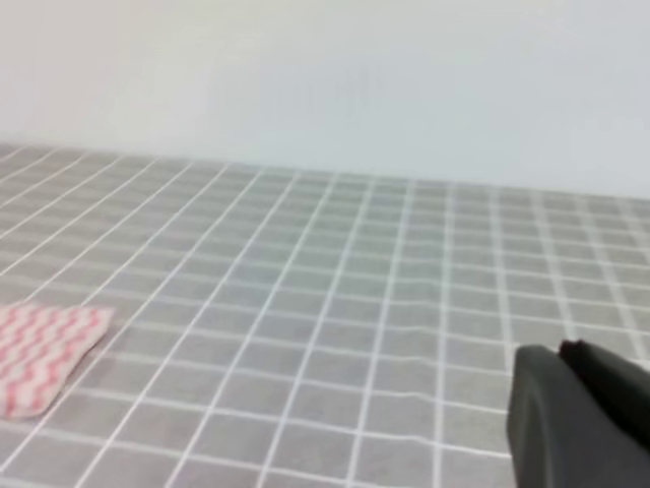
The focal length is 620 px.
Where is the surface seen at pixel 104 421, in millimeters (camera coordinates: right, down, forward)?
(-128, 97, 380)

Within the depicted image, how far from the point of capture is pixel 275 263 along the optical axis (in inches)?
22.51

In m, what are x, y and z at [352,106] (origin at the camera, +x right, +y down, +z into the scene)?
(0.046, -0.186, 0.739)

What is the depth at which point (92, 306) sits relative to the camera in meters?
0.496

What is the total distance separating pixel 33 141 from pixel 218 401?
0.606 meters

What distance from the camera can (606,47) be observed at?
25.55 inches

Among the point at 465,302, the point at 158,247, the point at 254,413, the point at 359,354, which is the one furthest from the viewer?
the point at 158,247

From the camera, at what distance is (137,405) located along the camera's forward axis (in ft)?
1.294

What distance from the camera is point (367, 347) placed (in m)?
0.458

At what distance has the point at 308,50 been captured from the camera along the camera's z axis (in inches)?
28.28

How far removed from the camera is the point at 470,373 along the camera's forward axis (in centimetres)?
43.3

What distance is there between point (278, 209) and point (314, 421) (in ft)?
1.118

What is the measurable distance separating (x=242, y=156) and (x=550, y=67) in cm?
37.7

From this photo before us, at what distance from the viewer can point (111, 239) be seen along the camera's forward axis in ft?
1.987

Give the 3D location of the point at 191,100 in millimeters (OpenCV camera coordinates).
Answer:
(-154, -202, 776)

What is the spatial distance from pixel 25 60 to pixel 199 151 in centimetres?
24.5

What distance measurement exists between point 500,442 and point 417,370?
78mm

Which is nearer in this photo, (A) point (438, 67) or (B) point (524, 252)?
(B) point (524, 252)

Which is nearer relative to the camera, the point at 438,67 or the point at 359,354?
the point at 359,354

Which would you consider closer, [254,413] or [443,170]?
[254,413]

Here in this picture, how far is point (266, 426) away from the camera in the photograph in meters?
0.379

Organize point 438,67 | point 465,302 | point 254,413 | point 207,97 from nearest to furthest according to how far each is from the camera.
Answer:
point 254,413 < point 465,302 < point 438,67 < point 207,97

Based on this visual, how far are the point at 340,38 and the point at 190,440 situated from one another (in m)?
0.503
